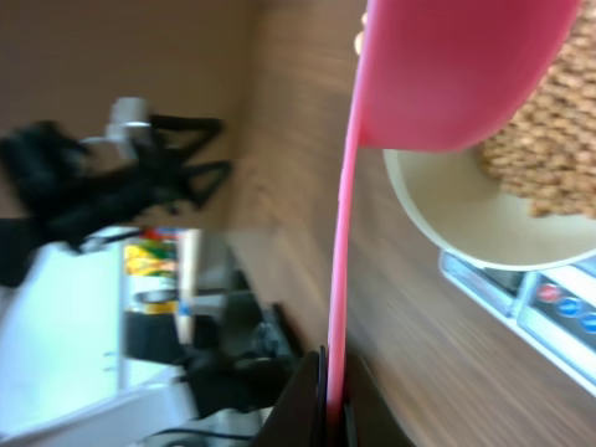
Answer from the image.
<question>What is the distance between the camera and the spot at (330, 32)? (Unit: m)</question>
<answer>0.527 m</answer>
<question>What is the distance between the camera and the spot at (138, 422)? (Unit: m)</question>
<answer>0.459 m</answer>
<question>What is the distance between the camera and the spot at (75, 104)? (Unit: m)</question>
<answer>0.842 m</answer>
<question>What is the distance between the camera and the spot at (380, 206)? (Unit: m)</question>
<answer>0.414 m</answer>
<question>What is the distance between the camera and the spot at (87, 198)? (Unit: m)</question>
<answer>0.447 m</answer>
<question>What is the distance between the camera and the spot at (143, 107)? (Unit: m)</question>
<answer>0.476 m</answer>
